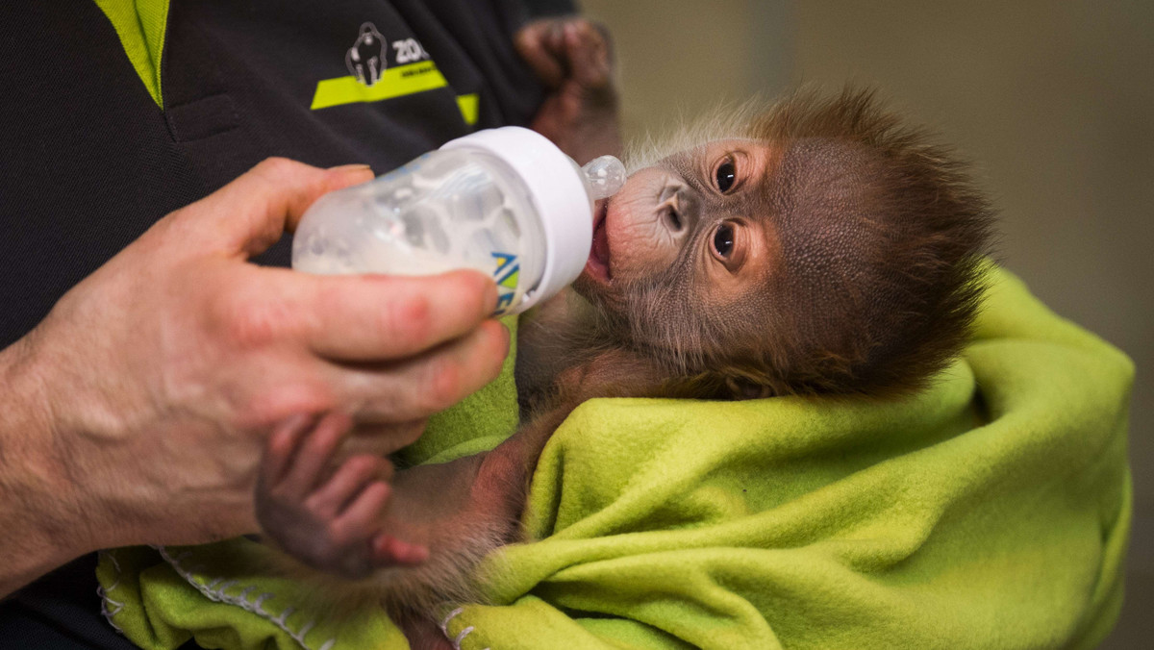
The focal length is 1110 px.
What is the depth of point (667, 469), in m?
0.508
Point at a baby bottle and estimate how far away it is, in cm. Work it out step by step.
Position in the image: (467, 217)
Edge pixels: (294, 237), (619, 187)
Apparent span = √((619 - 294)² + (237 - 187)²) = 329 px
True span ≈ 12.7 cm
Distance from the camera = focal length × true span / apparent span = 1110 × 12.7 / 329 = 42.8 cm
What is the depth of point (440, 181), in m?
0.432
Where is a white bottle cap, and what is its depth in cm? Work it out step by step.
Position in the image: (544, 197)
Edge pixels: (510, 126), (579, 274)
Apparent span = √((579 - 510)² + (274 - 126)²) = 163 px
True span ≈ 6.4 cm
Distance from the camera = focal length × true span / apparent span = 1110 × 6.4 / 163 = 43.6 cm
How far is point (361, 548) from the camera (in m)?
0.408
